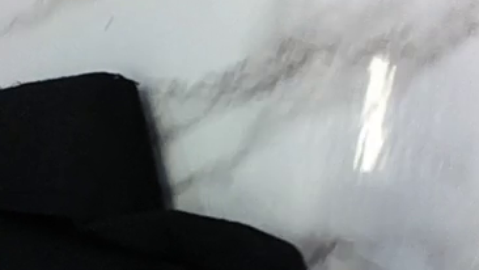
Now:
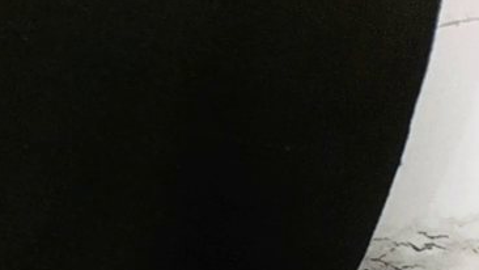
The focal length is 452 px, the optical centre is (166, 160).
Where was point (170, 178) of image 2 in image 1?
out of view
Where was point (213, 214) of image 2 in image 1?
out of view
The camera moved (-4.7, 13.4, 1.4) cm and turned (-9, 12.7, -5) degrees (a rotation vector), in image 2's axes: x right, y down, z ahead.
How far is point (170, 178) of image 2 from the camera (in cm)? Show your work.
Match in image 1: out of view, so can't triangulate
Depth by eye ≈ 9.1 cm
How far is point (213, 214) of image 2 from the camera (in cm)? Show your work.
Match in image 1: out of view, so can't triangulate
Depth by eye ≈ 9.1 cm
